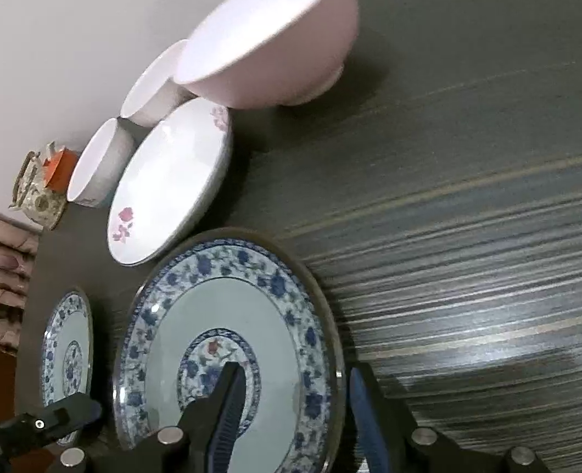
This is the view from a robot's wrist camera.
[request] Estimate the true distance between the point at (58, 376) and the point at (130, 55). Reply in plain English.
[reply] The distance from the point at (58, 376) to the point at (130, 55) is 48.5 cm.
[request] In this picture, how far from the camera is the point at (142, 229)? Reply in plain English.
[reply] From the lens, the point at (142, 229) is about 30.1 cm away.
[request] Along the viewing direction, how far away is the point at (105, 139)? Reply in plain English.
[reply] Seen from the camera, the point at (105, 139) lies at a depth of 38.6 cm.
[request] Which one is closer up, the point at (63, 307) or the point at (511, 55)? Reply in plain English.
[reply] When the point at (63, 307) and the point at (511, 55) are compared by distance to the camera, the closer is the point at (511, 55).
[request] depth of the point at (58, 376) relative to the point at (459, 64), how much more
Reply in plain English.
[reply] The camera's distance to the point at (58, 376) is greater than its distance to the point at (459, 64) by 13.2 cm.
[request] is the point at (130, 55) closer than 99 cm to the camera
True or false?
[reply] True
